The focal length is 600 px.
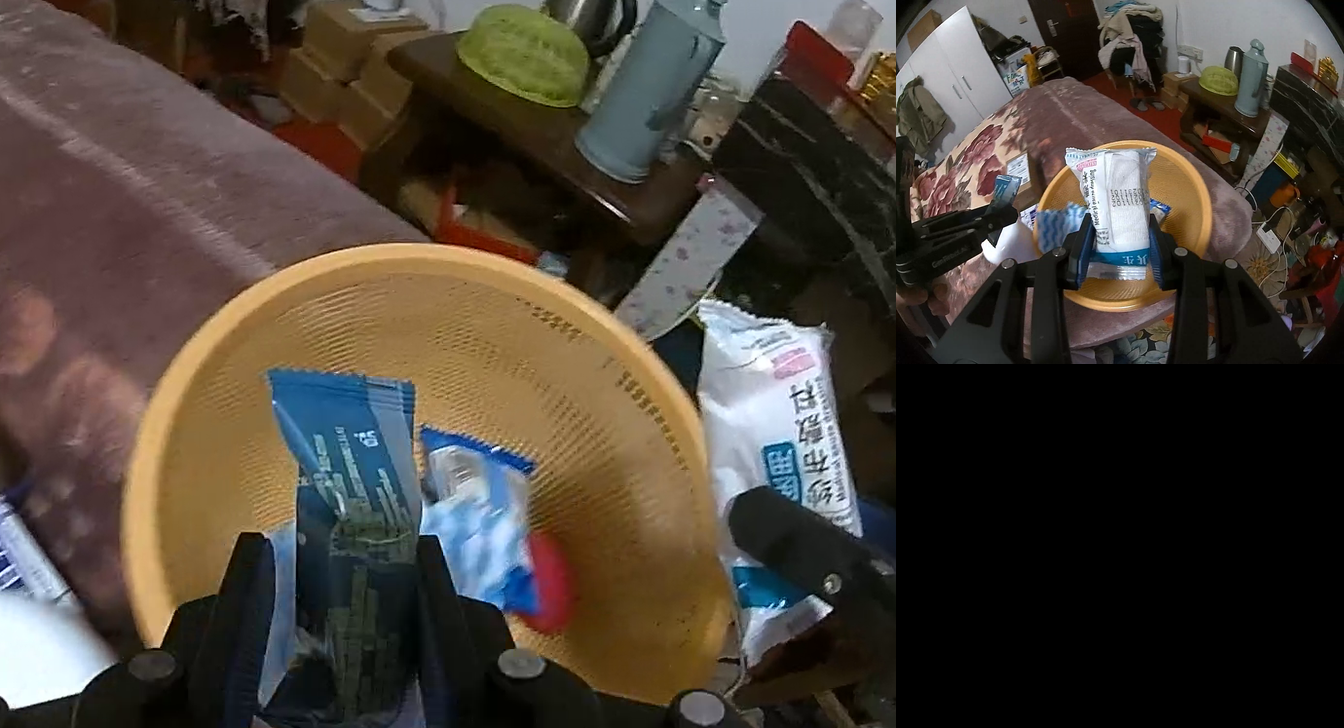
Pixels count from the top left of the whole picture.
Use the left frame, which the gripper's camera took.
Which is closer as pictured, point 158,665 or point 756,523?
point 158,665

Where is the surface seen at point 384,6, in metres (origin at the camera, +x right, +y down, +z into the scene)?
(-0.126, -0.912, 1.333)

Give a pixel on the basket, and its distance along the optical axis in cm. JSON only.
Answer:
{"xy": [545, 358], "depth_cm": 34.2}

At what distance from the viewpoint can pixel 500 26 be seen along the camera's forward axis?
942 mm

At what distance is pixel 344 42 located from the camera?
126.0 cm

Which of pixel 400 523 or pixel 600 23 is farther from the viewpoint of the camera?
pixel 600 23

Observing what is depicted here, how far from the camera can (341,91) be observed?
4.453 ft

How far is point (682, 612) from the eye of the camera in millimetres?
261

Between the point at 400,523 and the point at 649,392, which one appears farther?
the point at 649,392

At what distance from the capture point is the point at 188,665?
7.3 centimetres

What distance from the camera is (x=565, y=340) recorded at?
0.334 m

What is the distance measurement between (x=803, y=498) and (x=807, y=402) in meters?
0.025

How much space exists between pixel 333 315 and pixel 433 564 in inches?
8.65

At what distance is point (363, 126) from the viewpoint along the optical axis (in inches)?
54.47

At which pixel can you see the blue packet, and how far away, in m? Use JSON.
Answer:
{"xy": [351, 494], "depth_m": 0.103}

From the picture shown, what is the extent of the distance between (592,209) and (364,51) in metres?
0.762

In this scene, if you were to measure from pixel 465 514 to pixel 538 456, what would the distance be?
0.085m

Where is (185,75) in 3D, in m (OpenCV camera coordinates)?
(-0.680, -0.804, 1.393)

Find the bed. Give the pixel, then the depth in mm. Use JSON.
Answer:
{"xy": [117, 143], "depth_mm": 424}

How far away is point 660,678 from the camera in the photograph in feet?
0.782
